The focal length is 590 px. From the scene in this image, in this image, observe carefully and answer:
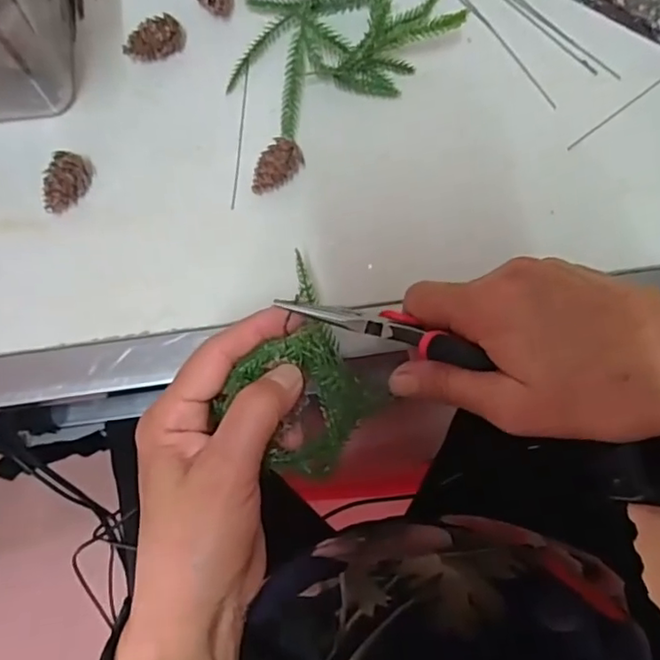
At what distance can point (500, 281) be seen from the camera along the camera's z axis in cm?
24.4

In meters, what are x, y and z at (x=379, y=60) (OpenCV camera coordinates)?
(0.031, -0.170, 0.367)

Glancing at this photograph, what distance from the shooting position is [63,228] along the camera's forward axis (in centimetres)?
35.0

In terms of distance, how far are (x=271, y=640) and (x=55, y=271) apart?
0.237m

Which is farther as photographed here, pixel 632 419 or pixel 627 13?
pixel 627 13

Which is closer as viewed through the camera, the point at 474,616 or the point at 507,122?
the point at 474,616

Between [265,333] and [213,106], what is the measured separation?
177 mm

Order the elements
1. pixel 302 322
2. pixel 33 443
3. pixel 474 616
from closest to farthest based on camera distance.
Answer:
pixel 302 322, pixel 474 616, pixel 33 443

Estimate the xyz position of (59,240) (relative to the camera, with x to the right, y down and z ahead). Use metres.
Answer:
(-0.163, -0.054, 0.350)

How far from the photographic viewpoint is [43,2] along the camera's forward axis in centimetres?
36.1

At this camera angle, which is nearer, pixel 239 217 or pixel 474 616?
pixel 474 616

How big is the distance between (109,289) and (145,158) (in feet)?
0.277

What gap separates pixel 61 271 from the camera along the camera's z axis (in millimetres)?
348

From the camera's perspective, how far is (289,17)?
363 millimetres

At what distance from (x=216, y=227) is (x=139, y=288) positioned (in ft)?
0.190

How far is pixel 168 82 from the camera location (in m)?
0.365

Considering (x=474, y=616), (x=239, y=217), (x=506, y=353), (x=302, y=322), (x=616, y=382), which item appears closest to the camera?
(x=616, y=382)

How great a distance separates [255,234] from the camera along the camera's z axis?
0.352m

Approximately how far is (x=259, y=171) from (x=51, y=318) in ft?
0.490

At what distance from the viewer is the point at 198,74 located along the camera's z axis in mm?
367

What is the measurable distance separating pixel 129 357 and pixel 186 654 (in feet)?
0.542

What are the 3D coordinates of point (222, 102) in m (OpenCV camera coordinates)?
(-0.068, -0.143, 0.364)

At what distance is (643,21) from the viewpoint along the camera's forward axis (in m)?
0.374
